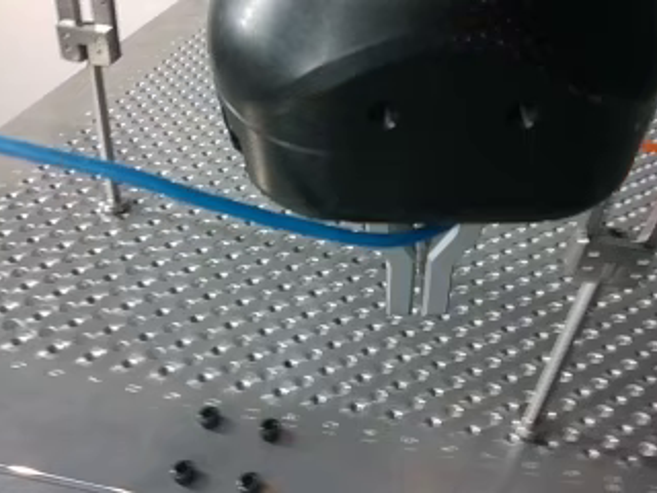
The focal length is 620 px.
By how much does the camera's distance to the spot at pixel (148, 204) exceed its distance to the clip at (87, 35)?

0.090 m

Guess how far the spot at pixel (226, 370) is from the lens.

0.335 m

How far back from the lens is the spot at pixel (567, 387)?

0.339 m

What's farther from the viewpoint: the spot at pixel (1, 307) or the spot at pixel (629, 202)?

The spot at pixel (629, 202)

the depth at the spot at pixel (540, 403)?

0.301 m

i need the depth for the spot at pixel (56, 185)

0.460 m

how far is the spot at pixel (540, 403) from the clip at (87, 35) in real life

0.312 m

